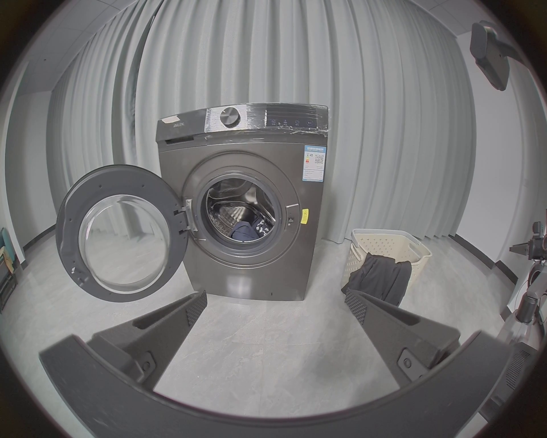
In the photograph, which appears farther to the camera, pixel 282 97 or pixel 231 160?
pixel 282 97

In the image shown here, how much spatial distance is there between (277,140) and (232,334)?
770 mm

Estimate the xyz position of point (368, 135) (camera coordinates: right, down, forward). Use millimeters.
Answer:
(694, -608, 877)

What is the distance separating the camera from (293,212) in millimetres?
505

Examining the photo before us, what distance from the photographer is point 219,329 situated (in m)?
0.540

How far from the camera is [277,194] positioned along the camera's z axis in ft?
1.600

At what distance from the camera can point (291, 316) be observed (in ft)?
2.045

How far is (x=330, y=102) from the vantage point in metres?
0.760

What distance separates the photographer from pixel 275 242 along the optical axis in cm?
55.5

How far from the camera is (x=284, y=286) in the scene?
0.642 meters

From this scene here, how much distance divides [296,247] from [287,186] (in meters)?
0.233

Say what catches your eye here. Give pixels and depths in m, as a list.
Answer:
- cream laundry basket (387, 242): 0.703 m
- grey washing machine (251, 148): 0.420 m
- dark grey garment (378, 277): 0.461 m

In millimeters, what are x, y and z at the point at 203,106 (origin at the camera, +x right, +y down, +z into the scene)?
(-471, -751, 785)

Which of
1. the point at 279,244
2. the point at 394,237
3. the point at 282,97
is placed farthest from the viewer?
the point at 282,97

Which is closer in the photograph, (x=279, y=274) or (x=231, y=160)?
(x=231, y=160)

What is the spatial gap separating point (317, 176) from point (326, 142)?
107mm

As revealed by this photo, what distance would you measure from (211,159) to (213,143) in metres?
0.053

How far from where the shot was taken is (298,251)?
56.1 centimetres
